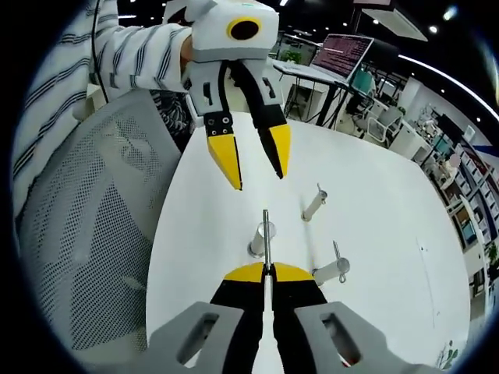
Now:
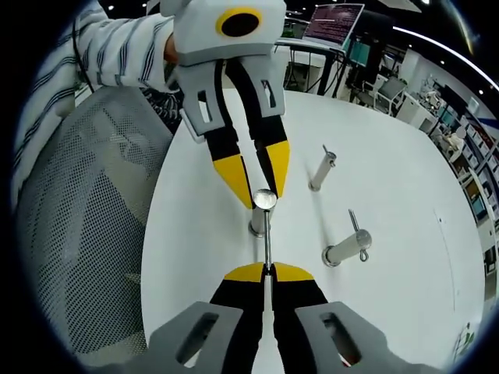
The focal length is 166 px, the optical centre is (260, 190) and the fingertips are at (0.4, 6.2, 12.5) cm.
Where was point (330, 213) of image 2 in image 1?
[318, 241]
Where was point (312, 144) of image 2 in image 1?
[307, 180]
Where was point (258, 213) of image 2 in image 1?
[258, 237]
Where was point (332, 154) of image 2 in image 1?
[324, 193]
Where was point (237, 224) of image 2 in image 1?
[237, 244]
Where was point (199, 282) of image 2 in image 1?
[200, 290]
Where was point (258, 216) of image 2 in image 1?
[257, 240]
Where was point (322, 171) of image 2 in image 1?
[314, 205]
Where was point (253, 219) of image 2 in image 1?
[253, 241]
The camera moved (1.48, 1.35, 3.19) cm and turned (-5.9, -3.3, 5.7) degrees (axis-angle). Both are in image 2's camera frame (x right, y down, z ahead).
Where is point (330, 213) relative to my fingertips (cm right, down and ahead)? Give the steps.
Same point in image 1: (318, 241)
Lens distortion: small
With the camera's turn undone = (318, 241) rotated by (5.9, 3.3, -5.7) degrees = (331, 217)
Parallax in y = 217 - 213 = 4 px, too small to triangulate
Depth by eye ≈ 20.7 cm
Right of the camera ≈ 9.5 cm
Down from the camera ≈ 3.0 cm
Offset = (right, down, depth) - fingertips = (9.5, 3.0, 20.7) - (0.4, 6.2, 12.5) = (9.1, -3.2, 8.2) cm
Would closing now pinch that exact spot? no
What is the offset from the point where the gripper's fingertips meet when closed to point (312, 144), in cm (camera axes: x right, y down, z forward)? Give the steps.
Same point in image 1: (307, 180)
Lens distortion: too large to triangulate
Depth by eye ≈ 28.7 cm
Right of the camera ≈ 9.6 cm
Down from the camera ≈ -8.5 cm
Offset = (right, down, depth) - fingertips = (9.6, -8.5, 28.7) - (0.4, 6.2, 12.5) = (9.2, -14.7, 16.2) cm
Would closing now pinch that exact spot? no
